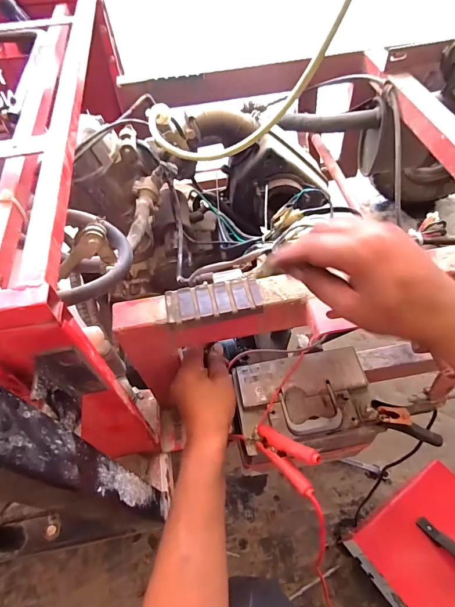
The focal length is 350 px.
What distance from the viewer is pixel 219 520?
36.0 centimetres

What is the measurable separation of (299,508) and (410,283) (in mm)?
665

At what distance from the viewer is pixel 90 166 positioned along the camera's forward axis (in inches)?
21.54

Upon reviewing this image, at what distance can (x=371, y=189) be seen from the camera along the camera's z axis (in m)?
1.324

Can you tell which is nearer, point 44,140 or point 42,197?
point 42,197

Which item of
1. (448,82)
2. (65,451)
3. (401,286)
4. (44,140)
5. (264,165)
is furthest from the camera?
(448,82)

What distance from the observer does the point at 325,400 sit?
452mm

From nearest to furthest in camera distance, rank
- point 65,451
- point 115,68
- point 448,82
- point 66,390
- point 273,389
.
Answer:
point 65,451, point 66,390, point 273,389, point 448,82, point 115,68

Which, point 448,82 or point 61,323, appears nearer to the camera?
point 61,323

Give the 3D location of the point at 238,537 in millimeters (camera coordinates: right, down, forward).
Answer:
(23, 504, 709)

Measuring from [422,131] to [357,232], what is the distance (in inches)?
19.37

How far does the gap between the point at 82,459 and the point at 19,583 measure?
70.8 centimetres

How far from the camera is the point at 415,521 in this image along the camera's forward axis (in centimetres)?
58.3

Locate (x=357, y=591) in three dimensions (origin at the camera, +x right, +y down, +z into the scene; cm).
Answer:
(26.1, 57.8, 65.3)

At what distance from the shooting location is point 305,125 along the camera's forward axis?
0.789 metres

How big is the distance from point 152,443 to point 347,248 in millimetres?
385

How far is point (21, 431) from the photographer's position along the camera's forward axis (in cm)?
18.4

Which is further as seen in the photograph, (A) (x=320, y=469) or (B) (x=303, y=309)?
(A) (x=320, y=469)

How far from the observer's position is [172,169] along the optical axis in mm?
577

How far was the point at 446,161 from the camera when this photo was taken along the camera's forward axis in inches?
22.86

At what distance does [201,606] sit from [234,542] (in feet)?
1.482

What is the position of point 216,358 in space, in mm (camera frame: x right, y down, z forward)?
(-15, 74, 459)

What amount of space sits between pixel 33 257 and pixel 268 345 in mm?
539
